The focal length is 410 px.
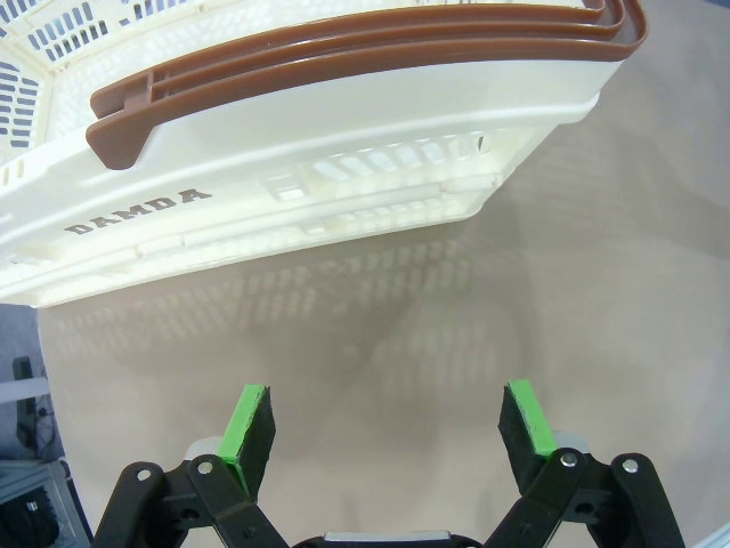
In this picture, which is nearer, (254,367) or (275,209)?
(275,209)

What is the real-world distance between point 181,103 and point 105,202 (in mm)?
60

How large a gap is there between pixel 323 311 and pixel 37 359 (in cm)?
143.8

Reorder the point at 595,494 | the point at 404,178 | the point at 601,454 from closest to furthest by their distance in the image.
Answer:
1. the point at 595,494
2. the point at 404,178
3. the point at 601,454

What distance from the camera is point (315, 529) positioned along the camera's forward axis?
265mm

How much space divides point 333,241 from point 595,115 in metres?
0.241

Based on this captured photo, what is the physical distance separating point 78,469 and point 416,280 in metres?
0.329

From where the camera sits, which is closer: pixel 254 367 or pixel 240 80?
pixel 240 80

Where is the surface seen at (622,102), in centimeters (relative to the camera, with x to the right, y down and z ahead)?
(22.6, -15.7, 28.9)

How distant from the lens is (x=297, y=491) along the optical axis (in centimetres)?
26.9

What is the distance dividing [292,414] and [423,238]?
152 mm

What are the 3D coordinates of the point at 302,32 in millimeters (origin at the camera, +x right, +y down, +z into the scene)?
(-14, -57, 83)

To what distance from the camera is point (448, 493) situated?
0.872 ft

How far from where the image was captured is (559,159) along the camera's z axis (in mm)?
286

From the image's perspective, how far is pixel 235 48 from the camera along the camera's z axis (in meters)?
0.083

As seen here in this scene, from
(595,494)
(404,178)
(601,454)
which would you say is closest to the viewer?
(595,494)

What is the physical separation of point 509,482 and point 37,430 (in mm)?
1619

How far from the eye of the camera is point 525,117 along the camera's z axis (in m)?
0.116

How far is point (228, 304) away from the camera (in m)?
0.282

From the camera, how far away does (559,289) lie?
0.277 meters

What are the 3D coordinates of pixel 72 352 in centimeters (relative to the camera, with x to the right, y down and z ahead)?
(-24.2, 5.9, 28.1)

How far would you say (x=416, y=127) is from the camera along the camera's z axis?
0.381ft
